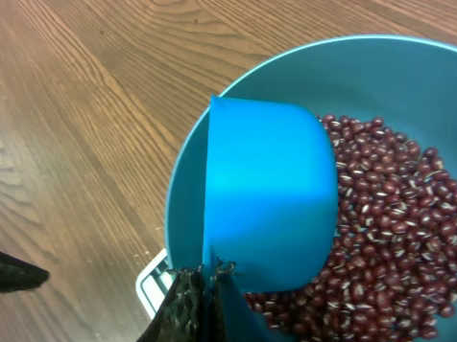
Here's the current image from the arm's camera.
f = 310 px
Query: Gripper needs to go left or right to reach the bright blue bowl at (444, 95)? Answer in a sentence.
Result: The bright blue bowl at (444, 95) lies to the gripper's right.
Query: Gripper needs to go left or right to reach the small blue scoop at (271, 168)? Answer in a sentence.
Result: The small blue scoop at (271, 168) lies to the gripper's right.
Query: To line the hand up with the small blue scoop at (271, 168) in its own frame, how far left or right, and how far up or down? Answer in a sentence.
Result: The in-plane displacement from the gripper axis to the small blue scoop at (271, 168) amounts to 0.7 inches to the right and 1.2 inches up.
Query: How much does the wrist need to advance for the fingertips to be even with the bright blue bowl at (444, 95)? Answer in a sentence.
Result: Measured along the approach axis, the fingertips are short of the bright blue bowl at (444, 95) by 3.1 inches.
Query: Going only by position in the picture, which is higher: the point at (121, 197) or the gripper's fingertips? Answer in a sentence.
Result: In the picture, the point at (121, 197) appears higher than the gripper's fingertips.
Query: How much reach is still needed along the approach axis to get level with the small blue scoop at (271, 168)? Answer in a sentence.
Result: Depth-wise, along the approach, the small blue scoop at (271, 168) lies in front of the fingers by 0.8 inches.
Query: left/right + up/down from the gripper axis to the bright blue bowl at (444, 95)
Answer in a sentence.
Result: To line the gripper up with the bright blue bowl at (444, 95) in its own frame, it should move 4.3 inches to the right and 1.7 inches up.
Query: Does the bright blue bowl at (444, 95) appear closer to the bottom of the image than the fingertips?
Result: No.
